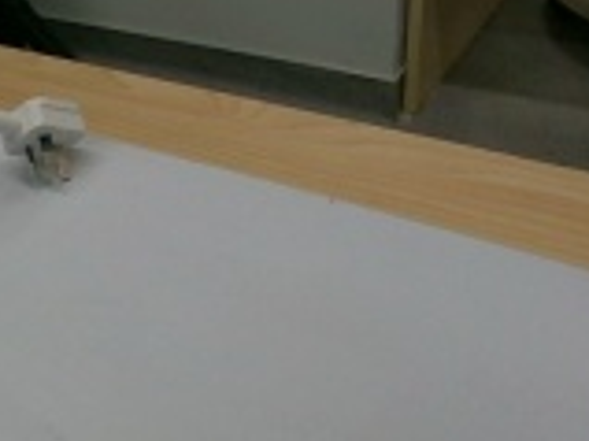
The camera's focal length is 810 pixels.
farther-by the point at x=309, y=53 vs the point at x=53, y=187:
120.7 cm
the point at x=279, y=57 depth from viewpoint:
165.1 cm
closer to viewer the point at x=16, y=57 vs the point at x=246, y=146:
the point at x=246, y=146
